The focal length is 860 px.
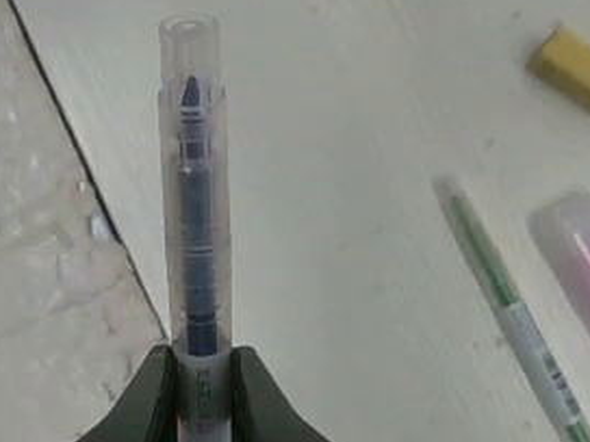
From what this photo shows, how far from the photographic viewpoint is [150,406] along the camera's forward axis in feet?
0.371

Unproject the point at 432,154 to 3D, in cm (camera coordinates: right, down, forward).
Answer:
(5.2, -2.5, 33.2)

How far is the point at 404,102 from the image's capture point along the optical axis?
33.4cm

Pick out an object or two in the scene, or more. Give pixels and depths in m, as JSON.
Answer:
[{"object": "thin blue pen", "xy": [196, 202], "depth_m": 0.118}, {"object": "green pen", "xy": [539, 347], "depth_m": 0.322}]

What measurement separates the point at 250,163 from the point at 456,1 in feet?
0.331

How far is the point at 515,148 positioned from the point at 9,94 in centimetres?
19.8

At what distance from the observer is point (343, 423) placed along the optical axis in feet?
1.062

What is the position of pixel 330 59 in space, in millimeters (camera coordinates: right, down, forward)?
(13, -63, 336)

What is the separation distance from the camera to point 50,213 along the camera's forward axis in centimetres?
32.8

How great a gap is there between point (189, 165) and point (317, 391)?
22.3cm

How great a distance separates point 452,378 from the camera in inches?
12.78

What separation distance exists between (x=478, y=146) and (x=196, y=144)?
0.235 m

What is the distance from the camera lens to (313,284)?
329 mm

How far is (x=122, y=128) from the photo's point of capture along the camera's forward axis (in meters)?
0.335

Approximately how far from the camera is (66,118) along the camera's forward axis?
0.336 metres
